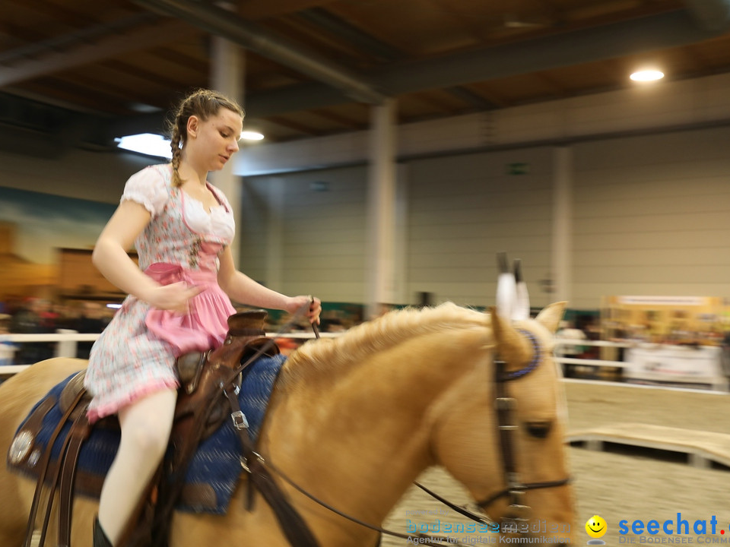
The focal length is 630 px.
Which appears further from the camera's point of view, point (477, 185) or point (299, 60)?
point (477, 185)

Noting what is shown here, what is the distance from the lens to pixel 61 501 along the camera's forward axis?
165 centimetres

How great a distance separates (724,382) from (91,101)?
46.8ft

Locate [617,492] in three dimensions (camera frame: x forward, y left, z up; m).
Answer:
(4.25, -1.68, -1.46)

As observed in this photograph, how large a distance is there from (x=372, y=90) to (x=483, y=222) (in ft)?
16.3

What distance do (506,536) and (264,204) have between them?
18545 millimetres

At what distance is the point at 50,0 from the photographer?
9.65m

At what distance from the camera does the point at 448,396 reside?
1.43 m

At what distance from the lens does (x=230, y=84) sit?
30.9ft

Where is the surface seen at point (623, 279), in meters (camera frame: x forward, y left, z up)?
(13.58, -5.50, -0.14)

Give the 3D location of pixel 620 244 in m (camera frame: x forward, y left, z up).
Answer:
(13.64, -5.48, 0.63)

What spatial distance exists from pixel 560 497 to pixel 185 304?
95 cm

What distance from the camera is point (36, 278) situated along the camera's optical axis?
48.5 ft

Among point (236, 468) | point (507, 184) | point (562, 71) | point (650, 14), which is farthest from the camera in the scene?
point (507, 184)

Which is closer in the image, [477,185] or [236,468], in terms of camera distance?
[236,468]

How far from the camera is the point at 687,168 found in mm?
13085

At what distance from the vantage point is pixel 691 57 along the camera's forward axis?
11.9 metres

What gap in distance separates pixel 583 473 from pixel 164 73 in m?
11.2

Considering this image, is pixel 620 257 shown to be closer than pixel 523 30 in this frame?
No

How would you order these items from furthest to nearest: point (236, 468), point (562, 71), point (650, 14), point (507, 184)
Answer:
point (507, 184) > point (562, 71) > point (650, 14) > point (236, 468)

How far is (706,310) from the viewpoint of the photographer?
38.7 feet

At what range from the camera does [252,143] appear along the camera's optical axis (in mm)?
18463

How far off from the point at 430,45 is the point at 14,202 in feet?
33.2
